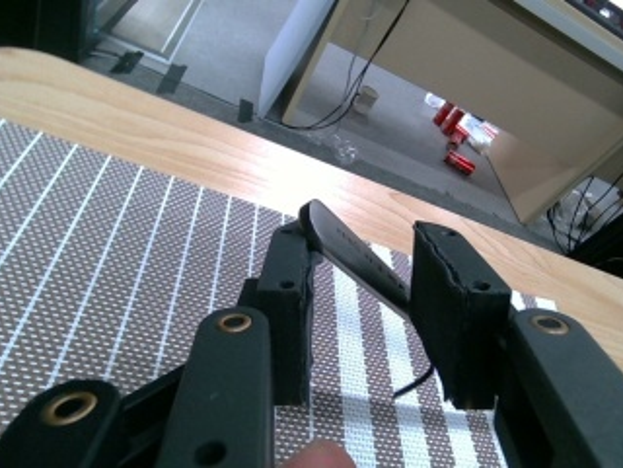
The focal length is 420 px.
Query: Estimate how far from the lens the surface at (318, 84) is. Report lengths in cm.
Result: 184.5 centimeters
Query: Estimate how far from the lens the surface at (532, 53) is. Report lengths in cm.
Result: 132.4 centimeters
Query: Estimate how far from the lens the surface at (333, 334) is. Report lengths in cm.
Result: 16.5 centimeters
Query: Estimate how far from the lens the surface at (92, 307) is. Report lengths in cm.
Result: 13.2 centimeters
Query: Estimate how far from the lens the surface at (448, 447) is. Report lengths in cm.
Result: 15.4 centimeters
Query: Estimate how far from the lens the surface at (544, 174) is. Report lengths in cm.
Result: 184.3 centimeters
